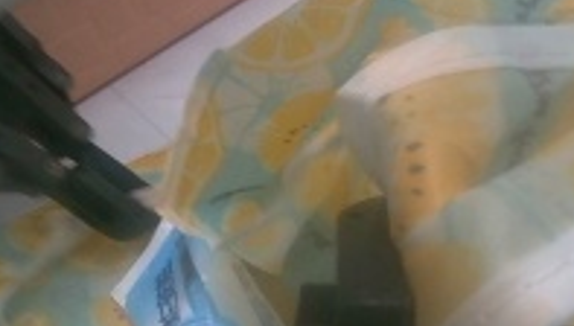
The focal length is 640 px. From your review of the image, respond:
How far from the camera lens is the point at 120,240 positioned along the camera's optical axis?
10.18 inches

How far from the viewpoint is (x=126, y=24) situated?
1.178ft

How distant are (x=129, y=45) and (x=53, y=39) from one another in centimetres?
4.1

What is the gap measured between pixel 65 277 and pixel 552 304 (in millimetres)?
220

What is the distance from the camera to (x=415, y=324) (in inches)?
3.02

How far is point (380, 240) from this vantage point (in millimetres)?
92

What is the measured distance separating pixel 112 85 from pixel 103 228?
136 mm

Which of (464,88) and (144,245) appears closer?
(464,88)

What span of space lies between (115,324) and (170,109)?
13.9 centimetres

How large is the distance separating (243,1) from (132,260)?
0.207m

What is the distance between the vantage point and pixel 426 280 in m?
0.080

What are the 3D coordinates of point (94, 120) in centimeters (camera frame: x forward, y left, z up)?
(34.8, 10.0, 2.1)

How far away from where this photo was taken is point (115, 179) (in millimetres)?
265

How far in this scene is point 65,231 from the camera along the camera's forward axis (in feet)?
0.895

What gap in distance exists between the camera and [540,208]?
78 millimetres

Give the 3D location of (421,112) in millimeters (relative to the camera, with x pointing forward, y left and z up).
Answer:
(99, -21, 8)

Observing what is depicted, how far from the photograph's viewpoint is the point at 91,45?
1.154ft

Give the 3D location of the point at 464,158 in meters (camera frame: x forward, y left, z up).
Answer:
(0.092, -0.026, 0.001)
